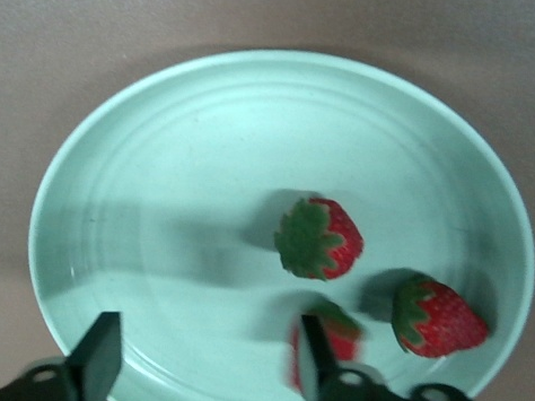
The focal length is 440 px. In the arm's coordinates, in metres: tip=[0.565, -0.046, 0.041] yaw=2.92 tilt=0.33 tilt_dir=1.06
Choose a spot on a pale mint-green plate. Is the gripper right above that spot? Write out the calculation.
Pale mint-green plate: pixel (164, 195)
Going straight down, the gripper lands at: (222, 285)
Error right in the picture ≈ -0.022 m
Error up in the picture ≈ 0.045 m
Picture right, in the arm's axes = (cos(yaw), sin(yaw)) = (cos(2.92), sin(2.92)) = (-0.976, 0.220)
Picture up, in the arm's axes = (-sin(yaw), cos(yaw)) = (-0.220, -0.976)
Move = error right × picture right + error up × picture up = -0.022 × (-0.976, 0.220) + 0.045 × (-0.220, -0.976) = (0.012, -0.049) m
Target = tip + move = (0.565, -0.046) + (0.012, -0.049) = (0.577, -0.095) m
Length of the move = √(0.012² + (-0.049)²) = 0.050 m
Lined up (within 0.02 m)? 0.050 ≥ 0.02, so no
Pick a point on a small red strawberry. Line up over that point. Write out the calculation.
Small red strawberry: pixel (317, 238)
Going straight down, the gripper lands at: (222, 285)
Error right in the picture ≈ 0.040 m
Error up in the picture ≈ 0.038 m
Picture right, in the arm's axes = (cos(yaw), sin(yaw)) = (cos(2.92), sin(2.92)) = (-0.976, 0.220)
Picture up, in the arm's axes = (-sin(yaw), cos(yaw)) = (-0.220, -0.976)
Move = error right × picture right + error up × picture up = 0.040 × (-0.976, 0.220) + 0.038 × (-0.220, -0.976) = (-0.047, -0.028) m
Target = tip + move = (0.565, -0.046) + (-0.047, -0.028) = (0.518, -0.074) m
Length of the move = √((-0.047)² + (-0.028)²) = 0.055 m
Lined up to begin with (within 0.02 m)? 0.055 ≥ 0.02, so no
